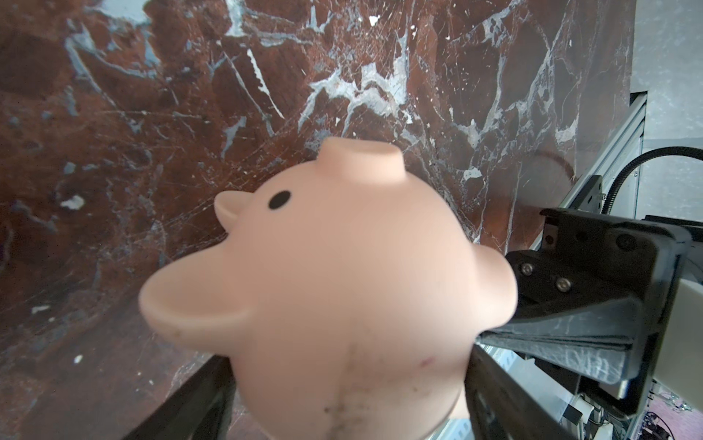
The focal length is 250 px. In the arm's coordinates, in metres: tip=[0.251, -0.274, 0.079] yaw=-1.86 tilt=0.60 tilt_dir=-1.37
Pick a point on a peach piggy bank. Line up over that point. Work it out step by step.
Peach piggy bank: at (345, 295)
Spot straight below the gripper: (350, 358)
Gap right in the picture ≈ -0.015 m
Gap up in the picture ≈ 0.038 m
Picture right, in the arm's axes = (cos(yaw), sin(yaw)) = (cos(-1.86), sin(-1.86)) = (-0.285, -0.958)
Picture up, in the arm's axes = (-sin(yaw), cos(yaw)) = (0.958, -0.285)
Move = gap right × picture right + gap up × picture up = -0.015 × (-0.285, -0.958) + 0.038 × (0.958, -0.285) = (0.041, 0.004) m
New position = tip + move = (0.251, -0.274) + (0.041, 0.004) = (0.292, -0.270) m
Distance to move = √(0.041² + 0.004²) = 0.041 m
Lined up before the move (within 0.02 m)? 0.041 ≥ 0.02, so no
